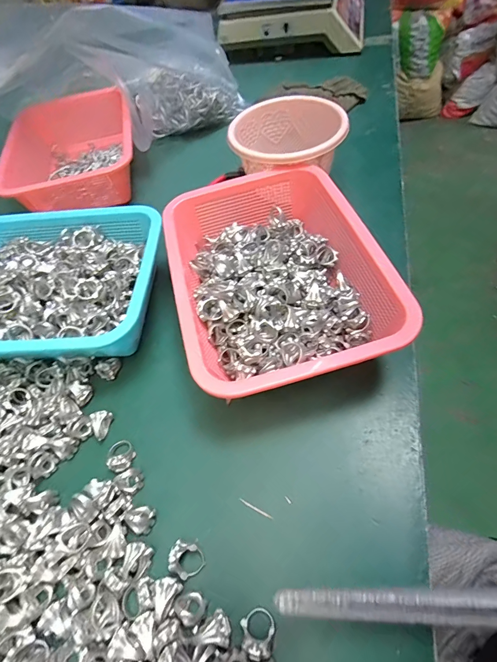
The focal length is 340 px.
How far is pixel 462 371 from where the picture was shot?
1101 mm

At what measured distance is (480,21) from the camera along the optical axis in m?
1.824

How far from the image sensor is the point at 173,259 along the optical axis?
1.118 feet

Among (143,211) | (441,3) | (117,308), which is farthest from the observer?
(441,3)

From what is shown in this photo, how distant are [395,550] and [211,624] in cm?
14.1

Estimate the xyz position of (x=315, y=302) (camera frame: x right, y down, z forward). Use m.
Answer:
(0.062, -0.027, 0.316)

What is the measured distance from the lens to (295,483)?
0.283 meters

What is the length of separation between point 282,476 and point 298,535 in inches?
1.74

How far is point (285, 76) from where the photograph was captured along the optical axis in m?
0.722

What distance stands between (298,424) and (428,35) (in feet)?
6.713

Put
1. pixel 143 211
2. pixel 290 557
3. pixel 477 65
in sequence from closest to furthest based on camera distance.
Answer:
1. pixel 290 557
2. pixel 143 211
3. pixel 477 65

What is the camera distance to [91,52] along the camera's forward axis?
1.682ft

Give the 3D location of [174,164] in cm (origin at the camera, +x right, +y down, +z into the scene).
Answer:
(-13.1, -29.4, 59.6)

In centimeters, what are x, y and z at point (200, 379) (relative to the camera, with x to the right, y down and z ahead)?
(-3.8, 3.8, 26.3)

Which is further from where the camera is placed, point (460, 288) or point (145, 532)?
point (460, 288)

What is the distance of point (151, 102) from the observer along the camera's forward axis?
1.955 feet

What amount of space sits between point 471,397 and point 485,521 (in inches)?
13.73

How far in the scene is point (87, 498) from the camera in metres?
0.275

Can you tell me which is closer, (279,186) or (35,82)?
(279,186)

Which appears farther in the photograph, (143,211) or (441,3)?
(441,3)

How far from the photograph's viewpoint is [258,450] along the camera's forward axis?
0.968 ft

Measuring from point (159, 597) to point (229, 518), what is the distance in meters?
0.069

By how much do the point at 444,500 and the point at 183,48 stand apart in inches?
47.81
